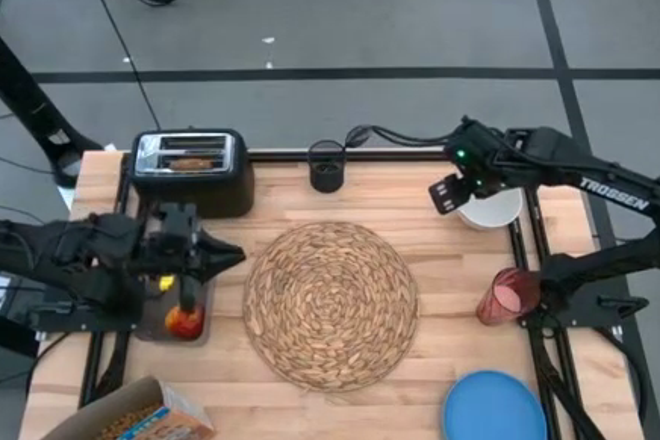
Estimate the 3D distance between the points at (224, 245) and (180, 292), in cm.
11.5
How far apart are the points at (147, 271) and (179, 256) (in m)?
0.055
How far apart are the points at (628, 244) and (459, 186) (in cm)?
28.3
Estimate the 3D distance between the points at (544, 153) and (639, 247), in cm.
24.7
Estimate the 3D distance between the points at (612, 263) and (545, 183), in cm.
21.9
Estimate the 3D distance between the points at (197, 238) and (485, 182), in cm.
47.1
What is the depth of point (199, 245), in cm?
75.1
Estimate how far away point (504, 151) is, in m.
0.712
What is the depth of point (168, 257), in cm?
69.4
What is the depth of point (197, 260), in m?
0.711
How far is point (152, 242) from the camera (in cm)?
71.0
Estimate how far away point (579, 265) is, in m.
0.863
